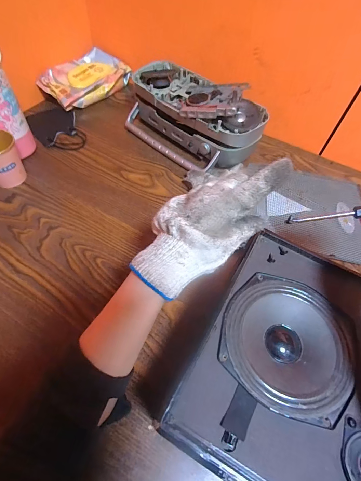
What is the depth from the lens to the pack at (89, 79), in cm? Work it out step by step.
Edges: (50, 95), (123, 62)
True size across the line of sight ≈ 18.3 cm
Size in pixels = √((123 − 50)² + (95 − 62)²) = 80 px
Focal length ≈ 270 px
Depth = focal length × true size ÷ size in pixels = 270 × 18.3 ÷ 80 = 61.8 cm
